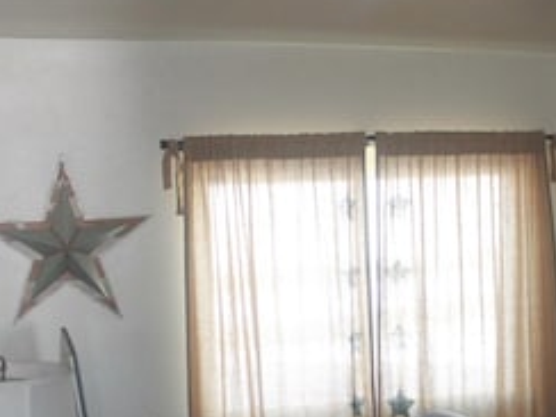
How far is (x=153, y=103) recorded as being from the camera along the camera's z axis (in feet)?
13.3

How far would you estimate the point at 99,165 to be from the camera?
3995mm

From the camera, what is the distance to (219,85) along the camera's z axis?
407 centimetres

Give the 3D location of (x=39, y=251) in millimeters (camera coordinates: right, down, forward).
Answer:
(-853, 162, 3927)

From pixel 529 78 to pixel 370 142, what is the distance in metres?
0.77

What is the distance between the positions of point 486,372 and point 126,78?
1.81 m

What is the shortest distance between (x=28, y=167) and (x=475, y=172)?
67.0 inches

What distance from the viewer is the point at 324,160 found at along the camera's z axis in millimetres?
4071

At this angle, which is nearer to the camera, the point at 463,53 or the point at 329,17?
the point at 329,17

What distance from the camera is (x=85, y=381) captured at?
13.0 feet

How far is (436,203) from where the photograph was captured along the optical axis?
4165mm

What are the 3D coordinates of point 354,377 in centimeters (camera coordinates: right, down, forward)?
(30, 66, 407)

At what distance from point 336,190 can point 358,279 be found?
36cm

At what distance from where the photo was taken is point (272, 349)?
4.01m

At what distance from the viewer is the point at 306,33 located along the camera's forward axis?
153 inches

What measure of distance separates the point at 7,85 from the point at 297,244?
3.88ft

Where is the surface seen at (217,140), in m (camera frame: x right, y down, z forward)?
(-0.22, -0.25, 4.01)

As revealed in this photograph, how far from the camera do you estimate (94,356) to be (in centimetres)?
397

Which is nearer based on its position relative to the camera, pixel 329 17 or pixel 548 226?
pixel 329 17

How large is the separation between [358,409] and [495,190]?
1040mm
